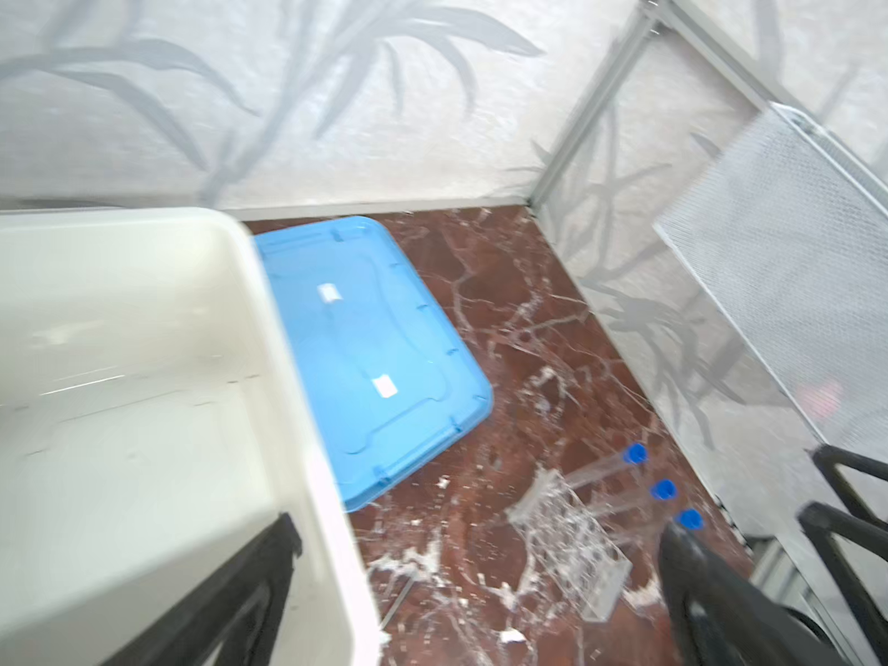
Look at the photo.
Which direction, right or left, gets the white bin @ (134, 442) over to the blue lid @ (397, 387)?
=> right
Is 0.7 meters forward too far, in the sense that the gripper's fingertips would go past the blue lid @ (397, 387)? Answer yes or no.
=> Yes.
